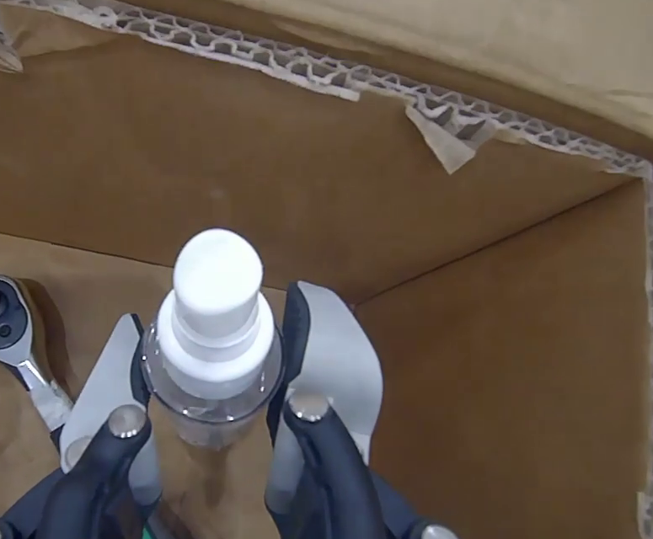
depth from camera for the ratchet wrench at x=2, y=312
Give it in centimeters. Approximately 15.8 centimeters
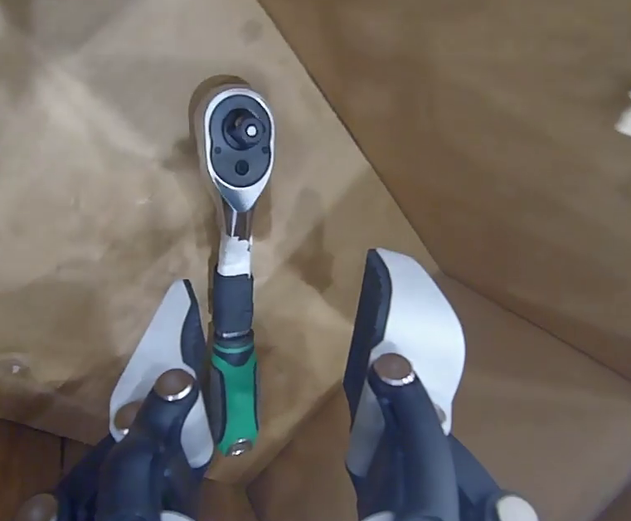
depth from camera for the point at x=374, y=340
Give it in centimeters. Approximately 9.4 centimeters
